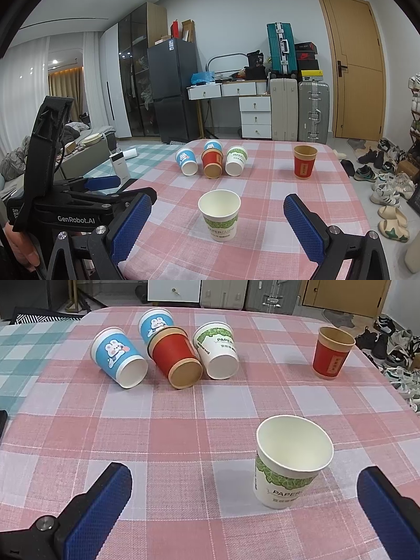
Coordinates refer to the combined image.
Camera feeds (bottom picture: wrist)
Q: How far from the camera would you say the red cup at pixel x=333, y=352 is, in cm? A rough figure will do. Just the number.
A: 48
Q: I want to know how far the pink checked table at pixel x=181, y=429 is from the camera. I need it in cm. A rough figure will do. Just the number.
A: 37
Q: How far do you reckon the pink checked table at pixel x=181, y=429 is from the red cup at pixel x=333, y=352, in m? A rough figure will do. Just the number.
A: 0.30
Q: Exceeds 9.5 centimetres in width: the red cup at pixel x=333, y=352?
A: Nope
